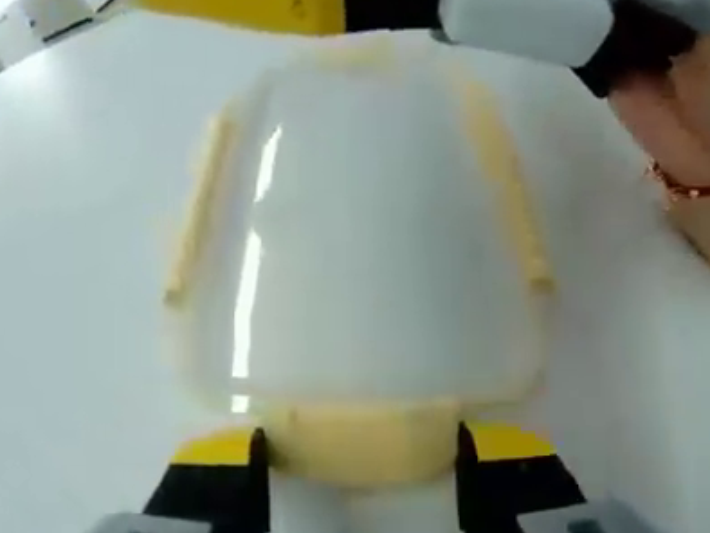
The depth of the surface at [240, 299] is 147 millimeters.
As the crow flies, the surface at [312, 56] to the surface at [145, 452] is 246 millimeters.
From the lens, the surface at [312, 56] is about 228 millimeters away.
